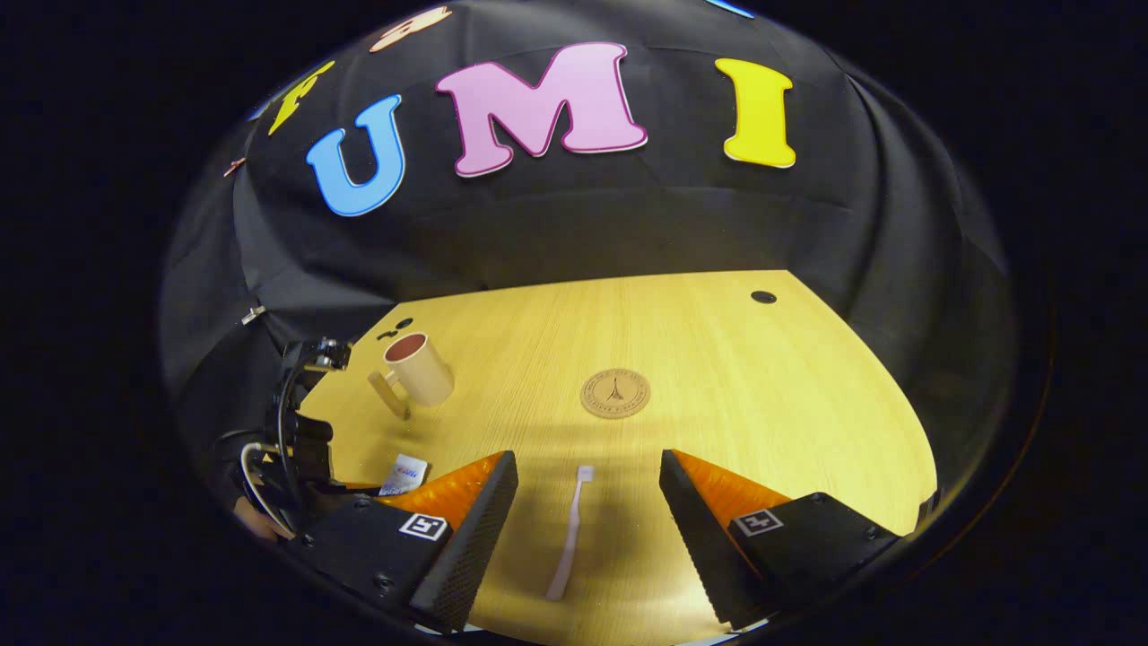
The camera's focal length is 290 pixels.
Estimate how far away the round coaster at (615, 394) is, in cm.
37.5
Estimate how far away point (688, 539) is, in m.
0.084
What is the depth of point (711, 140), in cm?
37.4
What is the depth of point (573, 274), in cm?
64.6
